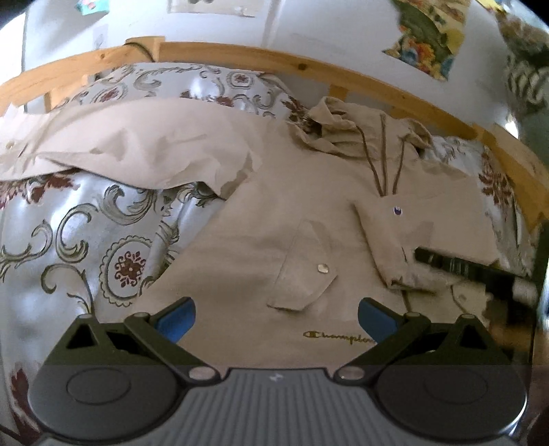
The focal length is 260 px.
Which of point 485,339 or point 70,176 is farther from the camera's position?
point 70,176

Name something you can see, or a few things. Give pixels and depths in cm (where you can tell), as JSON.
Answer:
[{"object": "grey bedspread", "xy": [86, 240], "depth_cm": 20.9}, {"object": "wooden bed rail", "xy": [240, 58], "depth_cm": 52.1}, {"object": "colourful poster", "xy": [429, 41]}, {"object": "beige hooded jacket", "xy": [261, 240], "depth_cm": 31.8}]

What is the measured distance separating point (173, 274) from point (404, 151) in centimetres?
50.6

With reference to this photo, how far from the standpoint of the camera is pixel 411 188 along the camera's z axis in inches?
18.34

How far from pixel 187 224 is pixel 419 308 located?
323 millimetres

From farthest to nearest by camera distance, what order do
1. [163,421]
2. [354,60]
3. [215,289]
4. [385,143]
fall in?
1. [354,60]
2. [385,143]
3. [215,289]
4. [163,421]

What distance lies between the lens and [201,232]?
0.305 metres

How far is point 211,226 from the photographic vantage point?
31.6 centimetres

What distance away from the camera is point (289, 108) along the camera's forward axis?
1.831ft

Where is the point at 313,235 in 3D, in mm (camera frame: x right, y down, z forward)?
(48, -3, 346)

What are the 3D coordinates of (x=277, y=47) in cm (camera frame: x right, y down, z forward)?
(-0.2, -51.1, 54.7)

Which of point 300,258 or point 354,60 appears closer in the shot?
point 300,258

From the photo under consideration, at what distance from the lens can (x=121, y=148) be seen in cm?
28.9

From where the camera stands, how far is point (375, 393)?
50 millimetres

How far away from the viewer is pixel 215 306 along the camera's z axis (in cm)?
23.5

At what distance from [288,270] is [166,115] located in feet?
1.027

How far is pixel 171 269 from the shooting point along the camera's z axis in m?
0.235

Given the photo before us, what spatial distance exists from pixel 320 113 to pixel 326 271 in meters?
0.328
